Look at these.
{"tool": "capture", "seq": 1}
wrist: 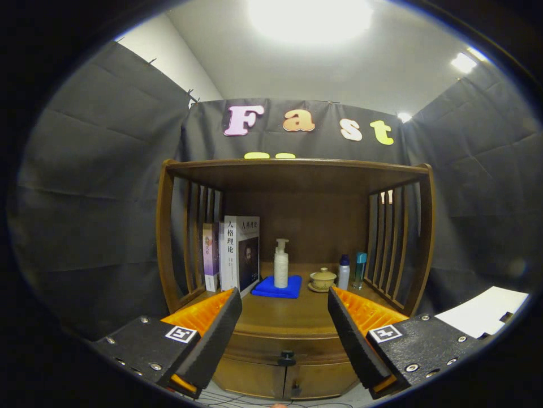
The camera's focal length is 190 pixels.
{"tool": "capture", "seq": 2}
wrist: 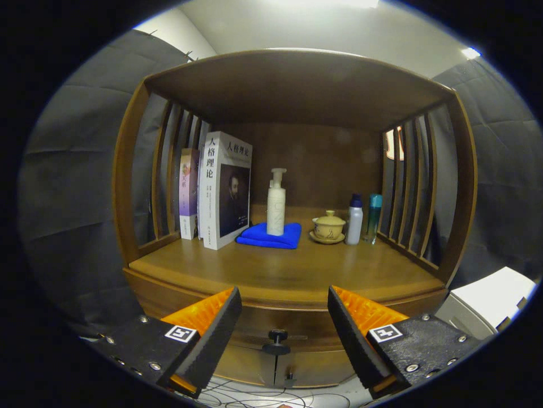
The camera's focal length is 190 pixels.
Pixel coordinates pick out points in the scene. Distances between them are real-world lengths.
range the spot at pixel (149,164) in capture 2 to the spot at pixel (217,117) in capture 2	58.2 cm
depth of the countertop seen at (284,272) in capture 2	27.9 cm
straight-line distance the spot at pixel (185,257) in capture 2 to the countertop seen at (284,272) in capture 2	18.5 cm
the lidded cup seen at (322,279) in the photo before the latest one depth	47.5 cm
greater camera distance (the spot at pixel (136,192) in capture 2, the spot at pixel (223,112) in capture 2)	the spot at pixel (136,192) in capture 2
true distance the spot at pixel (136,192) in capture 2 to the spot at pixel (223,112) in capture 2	64.9 cm
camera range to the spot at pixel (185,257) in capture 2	30.8 cm
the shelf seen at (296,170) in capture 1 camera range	34.0 cm
